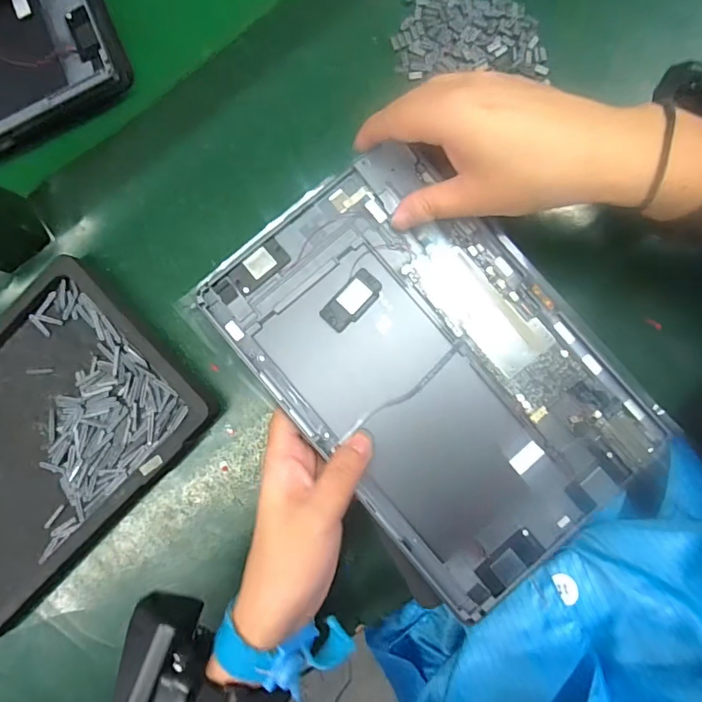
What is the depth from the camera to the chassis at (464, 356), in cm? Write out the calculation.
Edges: (294, 204), (570, 538)
Actual span across the view ≈ 26.5 cm
Span in pixels = √((570 − 294)² + (538 − 204)²) = 433 px
Focal length ≈ 460 px
Depth = focal length × actual span ÷ span in pixels = 460 × 26.5 ÷ 433 = 28.2 cm
